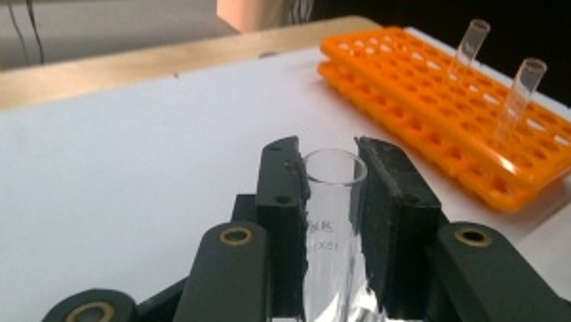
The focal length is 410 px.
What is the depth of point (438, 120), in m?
0.334
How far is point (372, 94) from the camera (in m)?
0.397
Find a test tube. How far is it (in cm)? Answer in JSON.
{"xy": [531, 69], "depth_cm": 26.8}
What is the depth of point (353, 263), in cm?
9.9
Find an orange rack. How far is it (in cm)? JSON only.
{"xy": [383, 67], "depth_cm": 39.3}
